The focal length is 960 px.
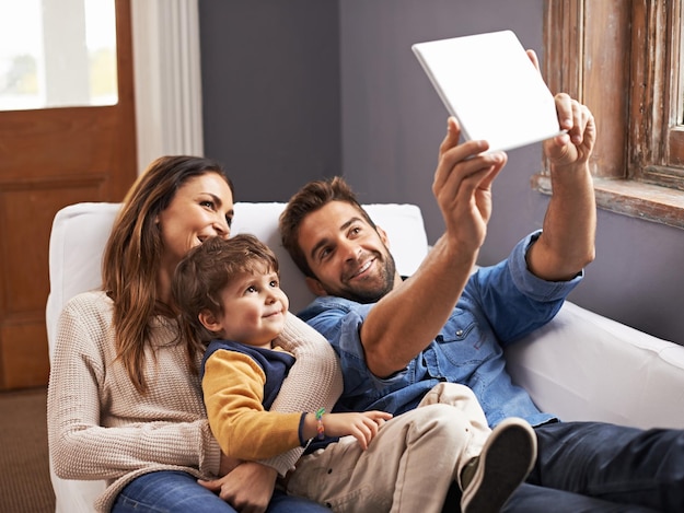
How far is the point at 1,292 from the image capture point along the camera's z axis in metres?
3.56

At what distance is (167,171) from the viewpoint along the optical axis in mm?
1941

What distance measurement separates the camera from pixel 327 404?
1.67m

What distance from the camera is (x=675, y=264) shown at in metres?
1.93

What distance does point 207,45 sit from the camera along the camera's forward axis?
3.56 metres

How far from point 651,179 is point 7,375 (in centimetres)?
250

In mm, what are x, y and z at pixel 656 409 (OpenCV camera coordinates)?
(528, 257, 1609)

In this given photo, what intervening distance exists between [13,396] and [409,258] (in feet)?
6.49

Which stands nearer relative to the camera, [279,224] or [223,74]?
[279,224]

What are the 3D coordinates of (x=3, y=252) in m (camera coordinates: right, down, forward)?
(-1.24, -0.02, 3.53)

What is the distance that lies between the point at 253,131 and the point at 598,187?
179 cm

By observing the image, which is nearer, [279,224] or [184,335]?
[184,335]

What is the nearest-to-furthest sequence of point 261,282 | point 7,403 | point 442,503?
point 442,503 < point 261,282 < point 7,403

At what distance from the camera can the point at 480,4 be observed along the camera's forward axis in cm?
262

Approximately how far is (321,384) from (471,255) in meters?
0.37

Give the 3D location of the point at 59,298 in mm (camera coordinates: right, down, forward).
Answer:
(-591, 87, 2004)

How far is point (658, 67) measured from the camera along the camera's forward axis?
7.22ft

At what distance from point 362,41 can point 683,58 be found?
1.52m

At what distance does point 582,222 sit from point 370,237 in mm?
440

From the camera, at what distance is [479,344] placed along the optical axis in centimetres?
190

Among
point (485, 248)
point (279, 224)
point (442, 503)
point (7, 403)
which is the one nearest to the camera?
point (442, 503)

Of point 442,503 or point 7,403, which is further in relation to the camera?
point 7,403

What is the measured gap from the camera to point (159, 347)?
176cm
